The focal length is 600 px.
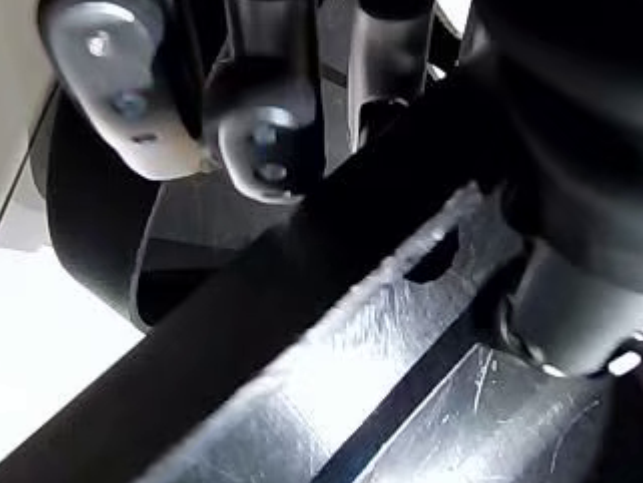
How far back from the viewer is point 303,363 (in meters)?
0.074

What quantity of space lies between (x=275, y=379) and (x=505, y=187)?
38 mm

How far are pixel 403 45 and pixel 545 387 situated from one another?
0.080m

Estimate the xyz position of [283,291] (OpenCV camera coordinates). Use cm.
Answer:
(-0.5, 0.6, 7.6)

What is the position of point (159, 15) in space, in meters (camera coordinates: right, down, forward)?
(-0.020, -0.028, 0.078)

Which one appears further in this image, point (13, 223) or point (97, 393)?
point (13, 223)

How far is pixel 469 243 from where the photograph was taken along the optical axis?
90 mm

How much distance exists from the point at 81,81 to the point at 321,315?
45mm

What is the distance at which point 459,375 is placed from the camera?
114mm

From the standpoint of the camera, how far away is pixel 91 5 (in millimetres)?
75

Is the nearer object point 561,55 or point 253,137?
point 561,55

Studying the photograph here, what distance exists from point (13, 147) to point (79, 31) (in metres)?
0.094

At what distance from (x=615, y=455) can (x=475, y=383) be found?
0.064 m

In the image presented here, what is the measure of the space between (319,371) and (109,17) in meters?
0.051

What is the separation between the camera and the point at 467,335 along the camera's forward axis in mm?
109

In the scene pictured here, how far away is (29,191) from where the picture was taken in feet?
0.530

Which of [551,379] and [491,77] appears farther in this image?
[551,379]

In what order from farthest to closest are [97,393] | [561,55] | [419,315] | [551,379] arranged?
[551,379] > [419,315] > [97,393] > [561,55]

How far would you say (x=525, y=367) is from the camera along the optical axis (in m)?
0.126

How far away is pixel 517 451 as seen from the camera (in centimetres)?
12.7

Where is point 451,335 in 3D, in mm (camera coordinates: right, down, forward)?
(24, 17, 106)

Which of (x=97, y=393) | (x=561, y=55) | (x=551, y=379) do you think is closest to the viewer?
(x=561, y=55)

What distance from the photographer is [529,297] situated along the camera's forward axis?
0.086m
